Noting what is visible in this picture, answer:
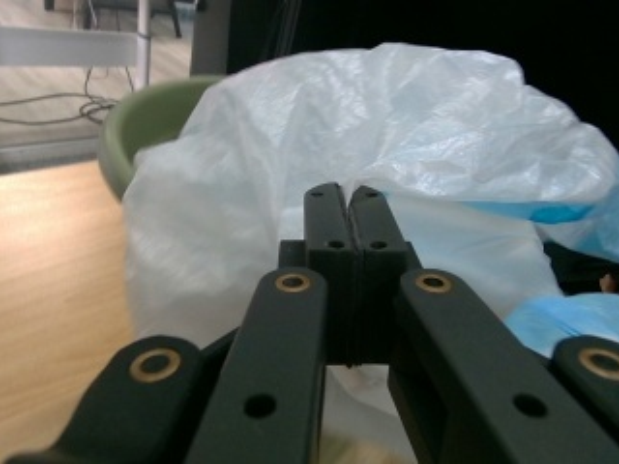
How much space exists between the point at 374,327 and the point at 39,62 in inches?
79.76

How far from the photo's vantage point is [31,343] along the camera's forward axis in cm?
30.7

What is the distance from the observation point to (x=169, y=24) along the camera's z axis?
11.918ft

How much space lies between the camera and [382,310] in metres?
0.090

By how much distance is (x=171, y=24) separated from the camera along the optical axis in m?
3.642

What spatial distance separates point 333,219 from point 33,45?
6.511ft

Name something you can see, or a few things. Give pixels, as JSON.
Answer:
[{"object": "white film", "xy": [409, 126]}]

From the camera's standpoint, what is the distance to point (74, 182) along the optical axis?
1.569ft

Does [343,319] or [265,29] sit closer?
[343,319]

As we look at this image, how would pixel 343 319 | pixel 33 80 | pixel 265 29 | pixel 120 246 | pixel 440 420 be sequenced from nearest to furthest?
pixel 440 420
pixel 343 319
pixel 120 246
pixel 265 29
pixel 33 80

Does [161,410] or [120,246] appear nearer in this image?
[161,410]

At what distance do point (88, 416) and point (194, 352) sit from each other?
16 mm

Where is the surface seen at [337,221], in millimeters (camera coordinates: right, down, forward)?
(7, -2, 98)

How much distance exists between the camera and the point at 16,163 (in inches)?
60.33

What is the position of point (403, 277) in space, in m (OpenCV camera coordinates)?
(0.018, 0.009, 0.080)

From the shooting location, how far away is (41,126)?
1771mm

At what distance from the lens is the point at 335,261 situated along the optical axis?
0.086m

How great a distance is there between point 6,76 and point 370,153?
2565 millimetres
